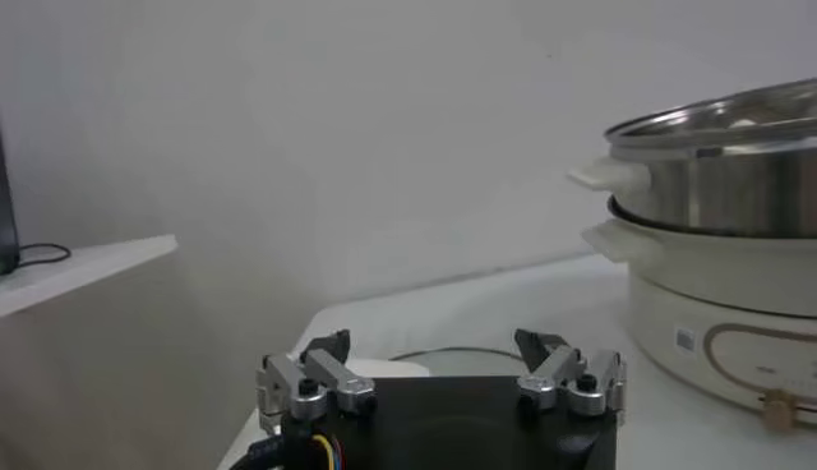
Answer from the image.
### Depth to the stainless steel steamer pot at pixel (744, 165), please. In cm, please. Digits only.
26

